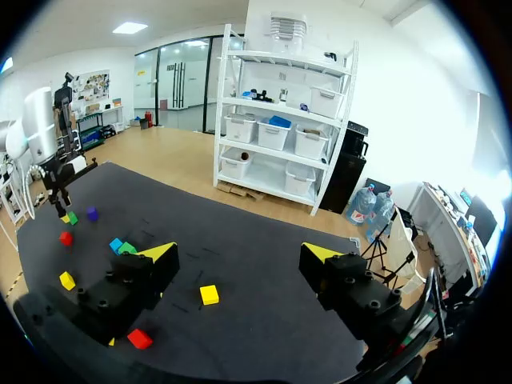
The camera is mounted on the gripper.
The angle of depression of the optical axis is 34°.
